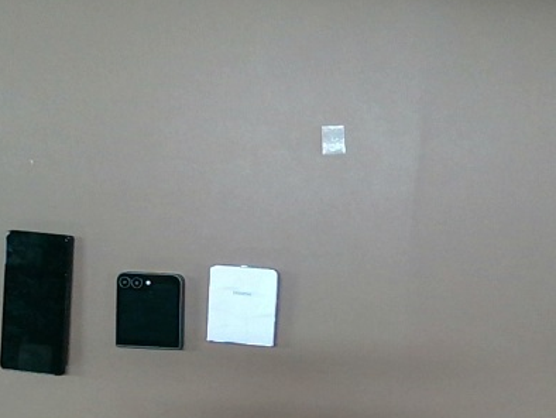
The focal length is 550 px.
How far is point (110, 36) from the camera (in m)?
0.57
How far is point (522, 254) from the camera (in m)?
0.59
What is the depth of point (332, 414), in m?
0.62
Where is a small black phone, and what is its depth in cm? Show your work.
Location: (40, 257)
Edge pixels: (33, 370), (40, 234)
Apparent size = sqrt((40 - 33)^2 + (370 - 234)^2) = 136 px
True size ≈ 15.3 cm
Distance = focal length * true size / apparent size = 550 * 15.3 / 136 = 61.9 cm
